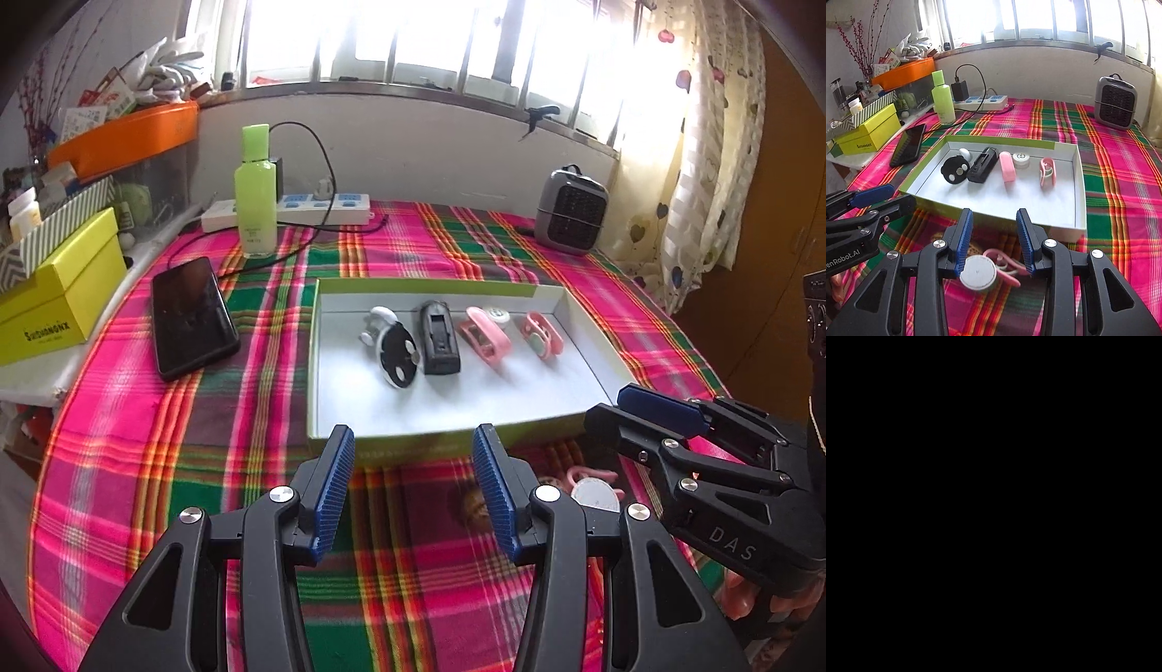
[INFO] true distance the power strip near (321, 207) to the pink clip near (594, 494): 443 millimeters
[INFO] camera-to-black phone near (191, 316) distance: 229 millimeters
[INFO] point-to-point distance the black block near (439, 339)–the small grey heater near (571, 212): 364 millimeters
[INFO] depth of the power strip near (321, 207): 399 millimeters
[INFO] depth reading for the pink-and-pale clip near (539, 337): 263 millimeters
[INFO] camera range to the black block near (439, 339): 233 millimeters
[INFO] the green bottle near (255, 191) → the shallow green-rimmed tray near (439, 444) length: 305 millimeters
